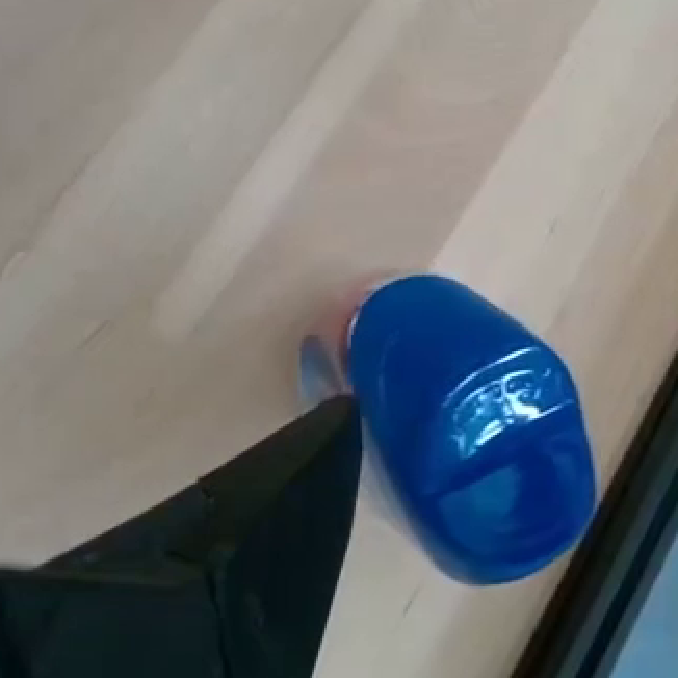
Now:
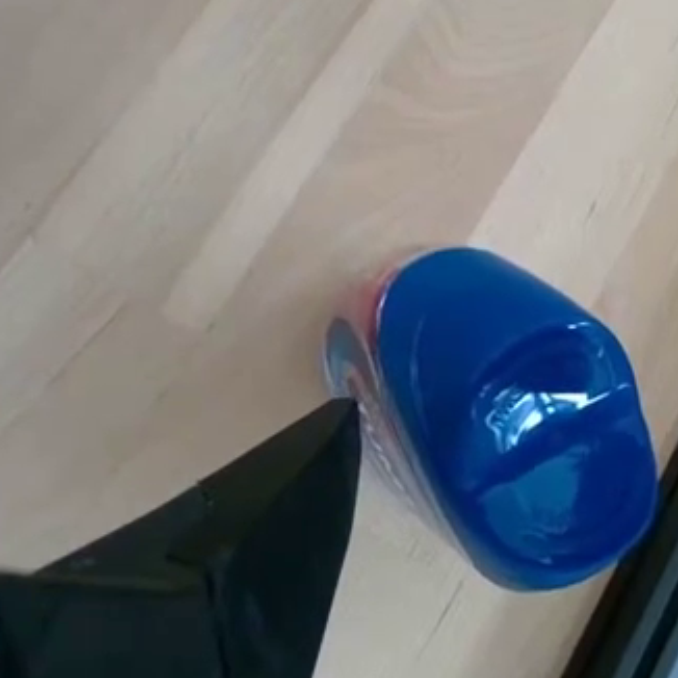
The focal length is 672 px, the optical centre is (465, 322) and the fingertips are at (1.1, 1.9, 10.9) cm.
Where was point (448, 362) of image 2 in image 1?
[413, 380]
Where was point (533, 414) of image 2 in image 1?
[491, 425]
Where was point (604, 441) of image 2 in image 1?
[553, 450]
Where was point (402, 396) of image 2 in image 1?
[370, 408]
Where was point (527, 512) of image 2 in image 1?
[482, 514]
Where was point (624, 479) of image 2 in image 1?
[570, 483]
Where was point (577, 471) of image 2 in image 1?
[528, 476]
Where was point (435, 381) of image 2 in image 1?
[401, 396]
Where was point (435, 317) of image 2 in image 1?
[402, 339]
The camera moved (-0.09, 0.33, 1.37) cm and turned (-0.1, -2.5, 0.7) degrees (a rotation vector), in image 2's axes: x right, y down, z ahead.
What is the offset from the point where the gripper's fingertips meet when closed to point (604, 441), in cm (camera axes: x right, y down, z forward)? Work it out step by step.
Match in image 1: (553, 450)
Lens distortion: small
Without the rotation = (553, 450) rotated by (0.1, 2.5, -0.7) degrees = (585, 448)
Parallax in x = 585 - 604 = -19 px
Pixels from centre = 585 - 465 = 120 px
Depth = (focal length · move right - pixels from centre · move ahead) / parallax = (672 · (-0.09) - 120 · 1.37) / (-19) = (-60.48 - 164.4) / (-19) = -224.88 / (-19) = 11.8 cm
Right of the camera = (x - centre x) · depth / focal length = (604 - 465) · 11.8 / 672 = 2.4 cm
Down from the camera = (y - centre y) · depth / focal length = (441 - 322) · 11.8 / 672 = 2.1 cm
From the fingertips = (right, down, depth) - fingertips = (2.4, 2.1, 11.8) - (1.1, 1.9, 10.9) = (1.3, 0.2, 0.9) cm
Between the fingers? maybe
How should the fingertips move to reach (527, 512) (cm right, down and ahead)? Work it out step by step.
Match in image 1: (482, 514)
Lens distortion: small
Without the rotation = (482, 514) rotated by (0.1, 2.5, -0.7) degrees = (514, 513)
Parallax in x = 514 - 527 = -13 px
Pixels from centre = 514 - 465 = 49 px
Depth = (focal length · move right - pixels from centre · move ahead) / parallax = (672 · (-0.09) - 49 · 1.37) / (-13) = (-60.48 - 67.13) / (-13) = -127.61 / (-13) = 9.8 cm
Right of the camera = (x - centre x) · depth / focal length = (527 - 465) · 9.8 / 672 = 0.9 cm
Down from the camera = (y - centre y) · depth / focal length = (512 - 322) · 9.8 / 672 = 2.8 cm
From the fingertips = (right, down, depth) - fingertips = (0.9, 2.8, 9.8) - (1.1, 1.9, 10.9) = (-0.2, 0.9, -1.1) cm
Between the fingers? yes
